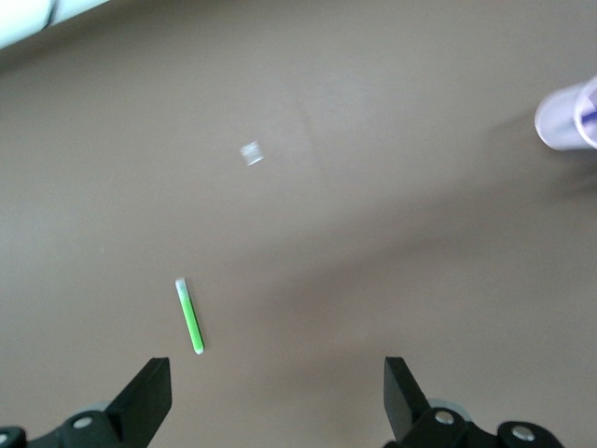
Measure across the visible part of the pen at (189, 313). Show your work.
Actual span ≈ 13.9 cm
Edge pixels: (179, 278), (201, 353)
Apparent span = sqrt((201 - 179)^2 + (353 - 278)^2) = 78 px
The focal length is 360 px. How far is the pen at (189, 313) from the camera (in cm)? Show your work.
Depth = focal length * actual span / apparent span = 360 * 13.9 / 78 = 64.2 cm
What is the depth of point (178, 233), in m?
0.60
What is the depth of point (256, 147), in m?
0.56
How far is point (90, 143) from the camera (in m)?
0.58
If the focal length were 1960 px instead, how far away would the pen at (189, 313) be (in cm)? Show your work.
Depth = focal length * actual span / apparent span = 1960 * 13.9 / 78 = 349.3 cm
